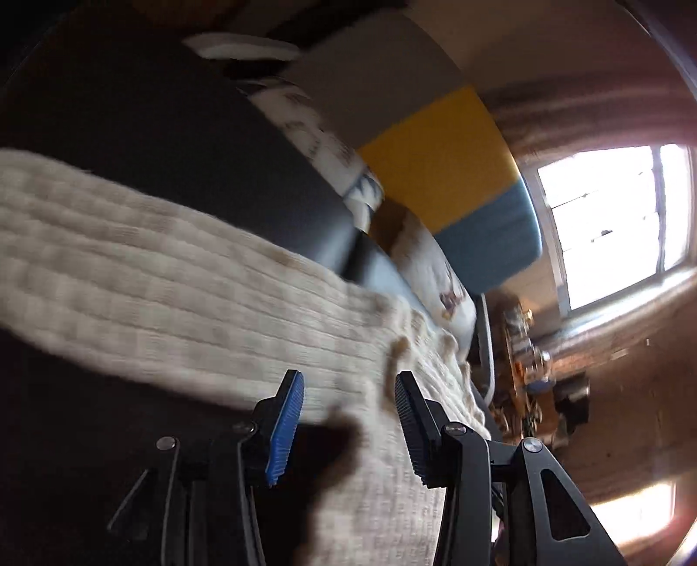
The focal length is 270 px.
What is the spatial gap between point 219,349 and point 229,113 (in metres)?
0.263

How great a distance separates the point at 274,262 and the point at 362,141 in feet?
2.317

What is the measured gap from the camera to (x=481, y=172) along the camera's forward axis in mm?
731

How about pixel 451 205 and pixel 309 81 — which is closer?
pixel 309 81

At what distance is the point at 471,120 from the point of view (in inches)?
24.91

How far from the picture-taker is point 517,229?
33.34 inches

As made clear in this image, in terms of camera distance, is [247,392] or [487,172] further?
[487,172]

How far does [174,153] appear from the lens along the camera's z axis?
0.163m

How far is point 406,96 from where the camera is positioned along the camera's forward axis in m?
0.611

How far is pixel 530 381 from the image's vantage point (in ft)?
4.699

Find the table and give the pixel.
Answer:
[130, 131]

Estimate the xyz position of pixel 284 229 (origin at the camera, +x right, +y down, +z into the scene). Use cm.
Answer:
(-6.1, -7.1, 24.2)

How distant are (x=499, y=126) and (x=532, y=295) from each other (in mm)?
1017

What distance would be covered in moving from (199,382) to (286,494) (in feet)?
0.322

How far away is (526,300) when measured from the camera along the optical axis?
135.0 centimetres

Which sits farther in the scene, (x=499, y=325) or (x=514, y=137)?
(x=499, y=325)

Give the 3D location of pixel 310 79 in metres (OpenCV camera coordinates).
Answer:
(-0.116, -0.690, 0.595)

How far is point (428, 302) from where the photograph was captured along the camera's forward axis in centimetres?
76.7
